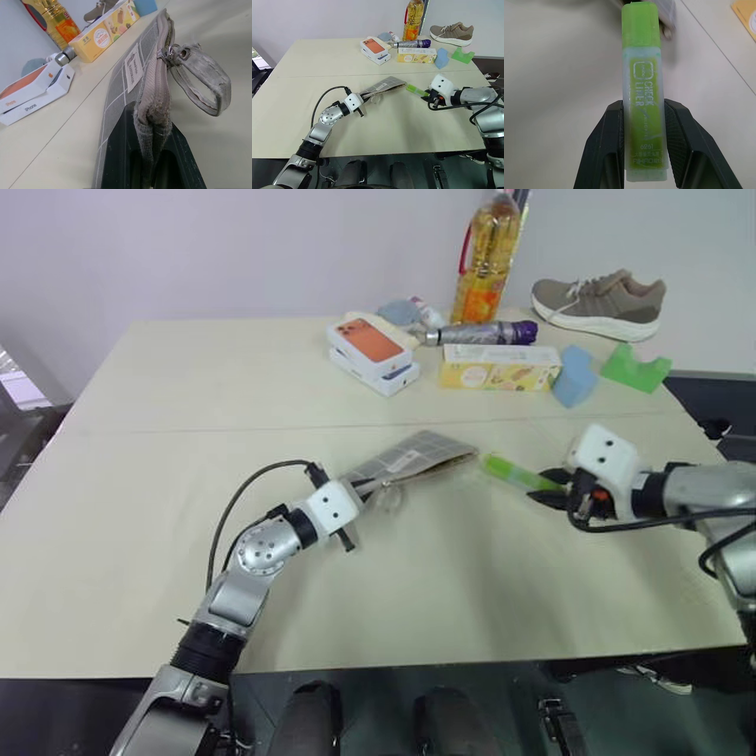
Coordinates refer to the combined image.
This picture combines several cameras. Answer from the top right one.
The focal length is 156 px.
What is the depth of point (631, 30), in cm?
9.4
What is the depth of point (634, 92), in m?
0.09
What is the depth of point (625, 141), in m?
0.08
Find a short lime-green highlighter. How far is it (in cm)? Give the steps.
Position in the image: (642, 98)
Endpoints: (623, 92), (663, 91)
Span in the image = √((663 − 623)² + (92 − 91)²) = 40 px
True span ≈ 2.2 cm
Distance from the camera = focal length × true span ÷ span in the image = 156 × 2.2 ÷ 40 = 8.6 cm
